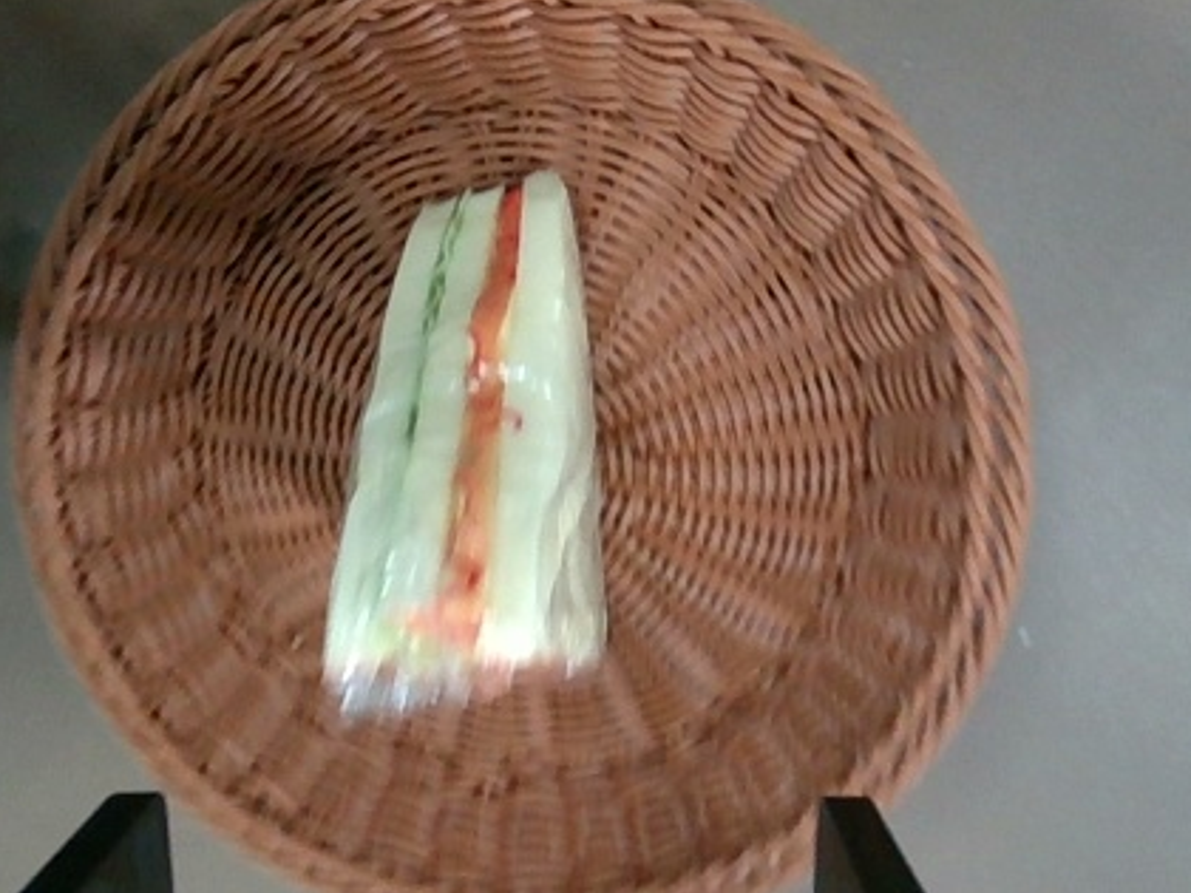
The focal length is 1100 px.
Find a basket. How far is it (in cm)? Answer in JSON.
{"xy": [803, 333], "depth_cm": 33.5}
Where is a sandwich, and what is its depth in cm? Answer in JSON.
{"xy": [469, 457], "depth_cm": 26.4}
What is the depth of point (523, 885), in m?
0.347
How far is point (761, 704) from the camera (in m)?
0.355
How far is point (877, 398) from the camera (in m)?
0.332
